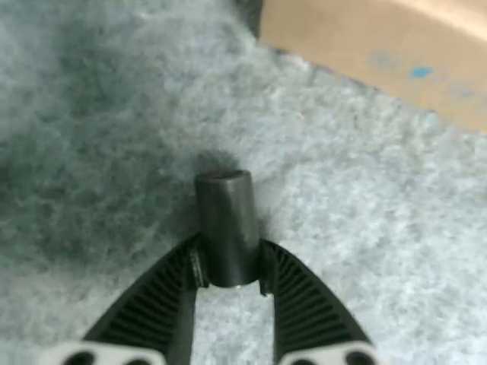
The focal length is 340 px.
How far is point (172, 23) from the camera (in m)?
0.12
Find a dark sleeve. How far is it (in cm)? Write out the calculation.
Position in the image: (224, 217)
Endpoints: (202, 232), (257, 223)
Size in pixels = sqrt((257 - 202)^2 + (232 - 223)^2) = 56 px
True size ≈ 1.8 cm
Depth = focal length * true size / size in pixels = 340 * 1.8 / 56 = 10.9 cm
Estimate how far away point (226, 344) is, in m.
0.12
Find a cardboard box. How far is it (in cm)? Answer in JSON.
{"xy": [380, 53], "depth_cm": 9.6}
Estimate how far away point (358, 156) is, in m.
0.12
